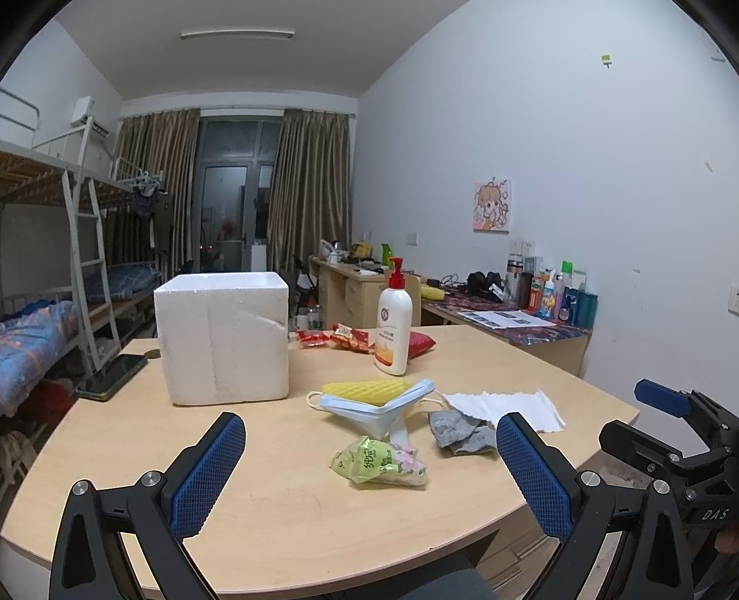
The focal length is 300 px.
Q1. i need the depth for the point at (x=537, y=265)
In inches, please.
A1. 48.3

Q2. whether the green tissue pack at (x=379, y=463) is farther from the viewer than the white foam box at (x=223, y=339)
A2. no

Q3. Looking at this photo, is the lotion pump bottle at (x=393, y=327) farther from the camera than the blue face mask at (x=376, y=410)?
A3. yes

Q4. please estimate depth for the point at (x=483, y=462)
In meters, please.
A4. 0.276

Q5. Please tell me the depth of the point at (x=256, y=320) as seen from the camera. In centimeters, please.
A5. 35.2

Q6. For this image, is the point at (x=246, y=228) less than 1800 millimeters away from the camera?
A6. no

